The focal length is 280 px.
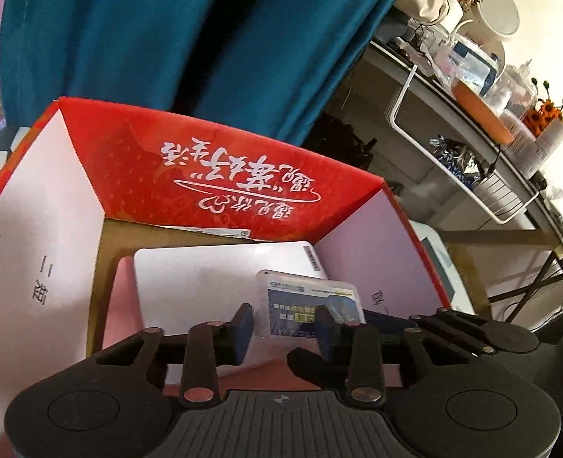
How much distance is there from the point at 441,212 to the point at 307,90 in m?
0.93

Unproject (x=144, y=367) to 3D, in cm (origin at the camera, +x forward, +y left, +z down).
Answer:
(6.6, 3.9, 3.9)

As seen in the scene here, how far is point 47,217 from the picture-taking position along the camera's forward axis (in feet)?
0.43

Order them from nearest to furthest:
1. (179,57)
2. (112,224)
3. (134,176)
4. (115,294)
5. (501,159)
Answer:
(115,294), (134,176), (112,224), (179,57), (501,159)

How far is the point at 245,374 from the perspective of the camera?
198 millimetres

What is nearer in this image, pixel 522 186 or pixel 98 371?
pixel 98 371

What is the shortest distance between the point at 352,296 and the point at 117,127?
0.663 ft

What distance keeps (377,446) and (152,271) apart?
0.19m

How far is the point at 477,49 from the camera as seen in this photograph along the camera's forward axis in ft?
1.55

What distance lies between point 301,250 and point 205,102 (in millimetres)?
221

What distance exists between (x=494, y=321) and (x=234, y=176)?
0.23 m

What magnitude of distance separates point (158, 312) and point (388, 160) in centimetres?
101.5

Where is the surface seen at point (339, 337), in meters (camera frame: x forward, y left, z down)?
(0.101, -0.022, 0.041)

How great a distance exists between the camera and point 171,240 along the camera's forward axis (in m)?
0.25

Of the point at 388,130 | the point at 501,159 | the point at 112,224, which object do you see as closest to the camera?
the point at 112,224

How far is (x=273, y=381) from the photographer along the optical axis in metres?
0.20

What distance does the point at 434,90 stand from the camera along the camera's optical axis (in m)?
0.39

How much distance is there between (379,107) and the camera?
89.6cm

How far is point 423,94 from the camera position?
16.31 inches

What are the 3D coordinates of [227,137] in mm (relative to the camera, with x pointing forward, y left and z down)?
(202, 40, -68)

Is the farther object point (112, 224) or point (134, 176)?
point (112, 224)

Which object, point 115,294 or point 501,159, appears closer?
point 115,294

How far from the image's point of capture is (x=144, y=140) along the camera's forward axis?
0.18 metres
